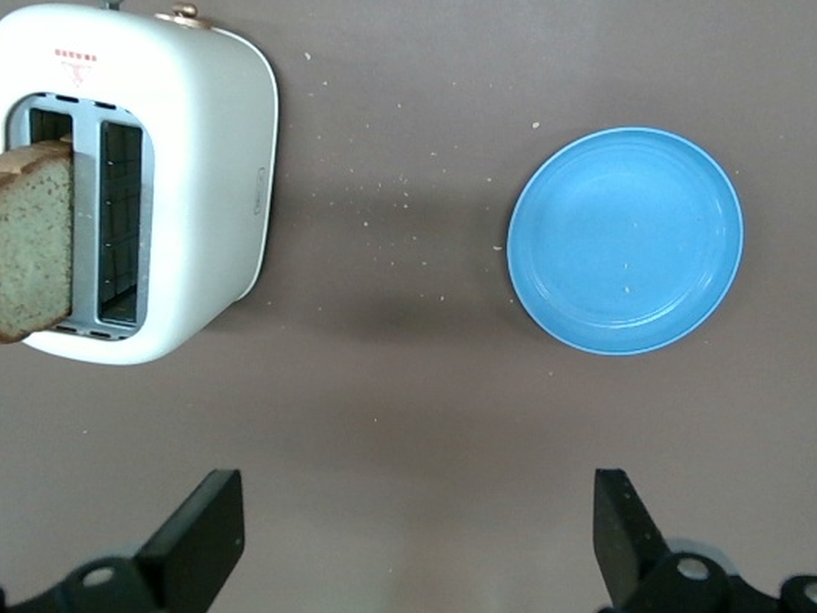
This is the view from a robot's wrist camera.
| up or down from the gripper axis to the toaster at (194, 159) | up |
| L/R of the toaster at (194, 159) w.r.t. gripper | left |
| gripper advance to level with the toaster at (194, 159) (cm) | 20.4 |
